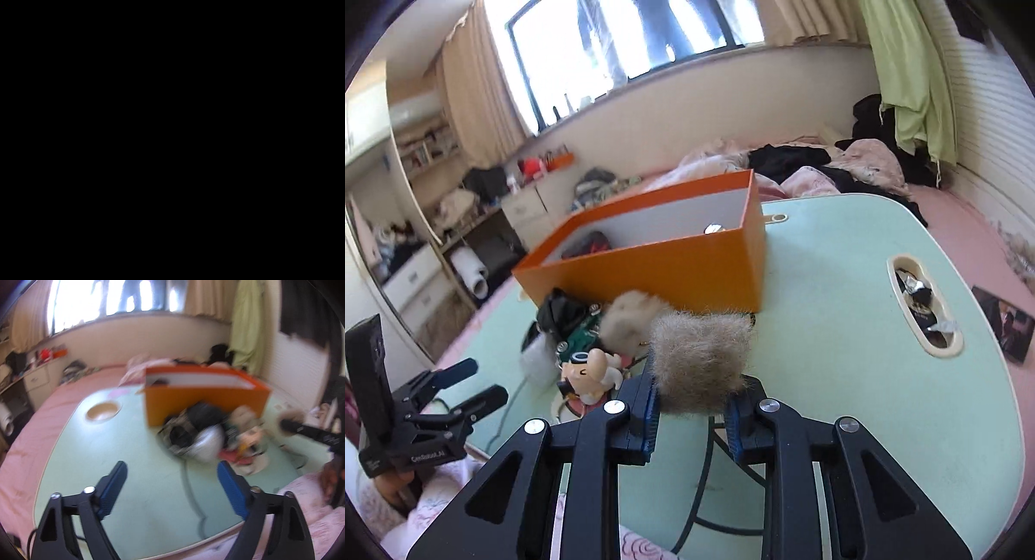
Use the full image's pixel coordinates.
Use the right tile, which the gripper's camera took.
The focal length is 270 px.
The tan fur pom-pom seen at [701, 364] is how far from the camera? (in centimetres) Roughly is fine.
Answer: Roughly 9 centimetres from the viewpoint.
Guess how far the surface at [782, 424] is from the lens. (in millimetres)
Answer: Its depth is about 64 millimetres.
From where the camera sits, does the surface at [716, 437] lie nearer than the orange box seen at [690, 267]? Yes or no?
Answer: yes
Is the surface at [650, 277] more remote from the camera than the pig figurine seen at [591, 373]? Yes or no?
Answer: yes
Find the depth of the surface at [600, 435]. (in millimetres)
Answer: Somewhere near 61 millimetres.
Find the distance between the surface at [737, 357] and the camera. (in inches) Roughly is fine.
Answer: Depth: 3 inches.
